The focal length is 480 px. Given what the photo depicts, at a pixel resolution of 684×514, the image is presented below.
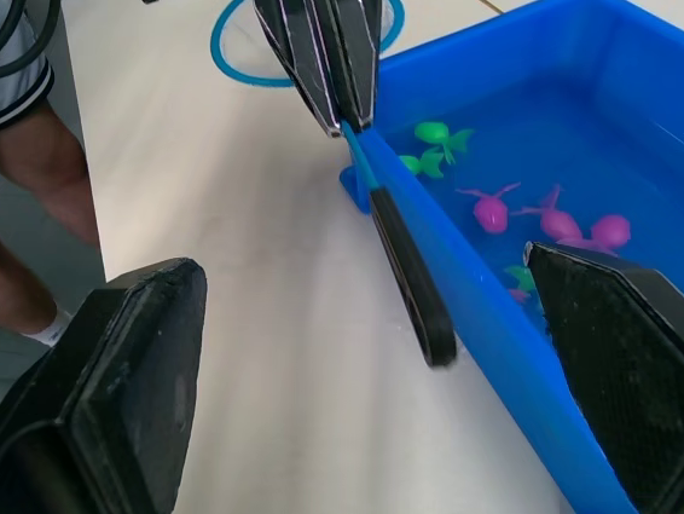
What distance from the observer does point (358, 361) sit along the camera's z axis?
0.257m

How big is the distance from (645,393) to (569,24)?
1.013ft

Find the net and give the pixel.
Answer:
(245, 48)

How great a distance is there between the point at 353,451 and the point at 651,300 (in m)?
0.190

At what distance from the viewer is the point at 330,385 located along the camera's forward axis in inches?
9.87

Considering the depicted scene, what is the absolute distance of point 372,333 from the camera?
0.264m

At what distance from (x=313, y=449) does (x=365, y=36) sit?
0.613 ft

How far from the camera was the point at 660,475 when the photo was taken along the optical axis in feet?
0.211

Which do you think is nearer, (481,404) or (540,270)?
(540,270)

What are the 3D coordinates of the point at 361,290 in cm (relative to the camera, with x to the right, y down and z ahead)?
(1.1, 1.9, 27.8)

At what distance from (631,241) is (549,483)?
132 mm

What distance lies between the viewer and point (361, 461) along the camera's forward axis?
0.228 meters

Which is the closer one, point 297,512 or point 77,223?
point 297,512

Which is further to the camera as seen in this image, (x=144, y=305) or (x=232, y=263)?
(x=232, y=263)

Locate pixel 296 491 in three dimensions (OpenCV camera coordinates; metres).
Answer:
(-0.021, 0.109, 0.223)

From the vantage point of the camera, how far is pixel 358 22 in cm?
12.7

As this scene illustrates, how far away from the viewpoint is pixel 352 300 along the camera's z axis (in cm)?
27.6

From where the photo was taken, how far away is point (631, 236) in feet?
0.841
